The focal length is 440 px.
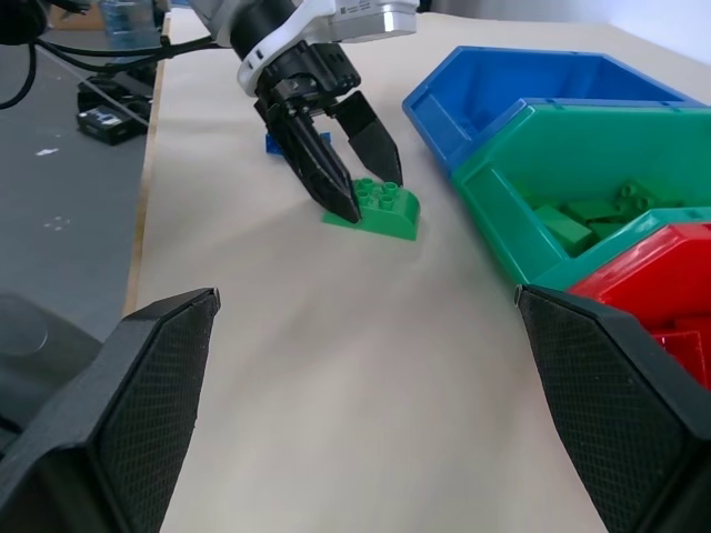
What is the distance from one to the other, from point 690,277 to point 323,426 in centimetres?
17.4

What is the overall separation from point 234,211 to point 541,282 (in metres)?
0.191

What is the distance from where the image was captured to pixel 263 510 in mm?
158

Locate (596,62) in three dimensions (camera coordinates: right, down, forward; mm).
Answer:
(211, -173, 371)

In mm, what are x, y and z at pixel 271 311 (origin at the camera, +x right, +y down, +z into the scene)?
(-41, 24, 230)

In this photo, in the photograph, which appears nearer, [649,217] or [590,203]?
[649,217]

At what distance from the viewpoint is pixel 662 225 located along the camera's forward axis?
18.7 cm

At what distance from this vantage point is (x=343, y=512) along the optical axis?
0.525ft

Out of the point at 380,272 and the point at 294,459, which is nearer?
the point at 294,459

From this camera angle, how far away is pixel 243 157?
0.342 metres

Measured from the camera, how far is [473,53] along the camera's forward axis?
1.147ft

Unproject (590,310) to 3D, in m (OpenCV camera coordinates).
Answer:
(0.044, 0.008, 0.079)

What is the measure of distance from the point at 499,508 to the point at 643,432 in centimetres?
12.3

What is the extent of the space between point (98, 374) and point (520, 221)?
0.226 m

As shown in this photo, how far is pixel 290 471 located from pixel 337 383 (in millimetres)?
44

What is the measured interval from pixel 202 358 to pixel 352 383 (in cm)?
11.8

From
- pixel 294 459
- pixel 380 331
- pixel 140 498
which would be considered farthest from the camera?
pixel 380 331

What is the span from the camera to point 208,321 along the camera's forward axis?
0.319 feet

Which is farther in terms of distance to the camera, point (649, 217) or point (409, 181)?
point (409, 181)

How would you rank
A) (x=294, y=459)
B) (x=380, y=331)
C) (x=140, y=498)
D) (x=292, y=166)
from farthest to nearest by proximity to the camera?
(x=292, y=166) > (x=380, y=331) > (x=294, y=459) > (x=140, y=498)

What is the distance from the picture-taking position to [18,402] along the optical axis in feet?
1.081

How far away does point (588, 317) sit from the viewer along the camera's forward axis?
77 mm

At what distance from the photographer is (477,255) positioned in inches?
10.81
